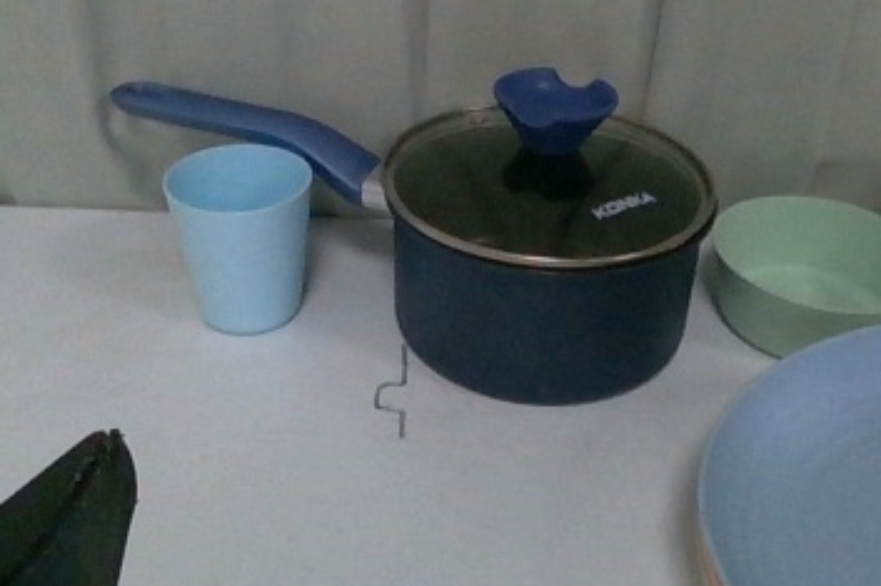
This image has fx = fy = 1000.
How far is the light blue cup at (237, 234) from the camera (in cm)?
54.5
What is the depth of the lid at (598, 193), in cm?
50.0
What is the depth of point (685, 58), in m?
0.558
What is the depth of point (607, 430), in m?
0.484
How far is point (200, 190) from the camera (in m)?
0.543
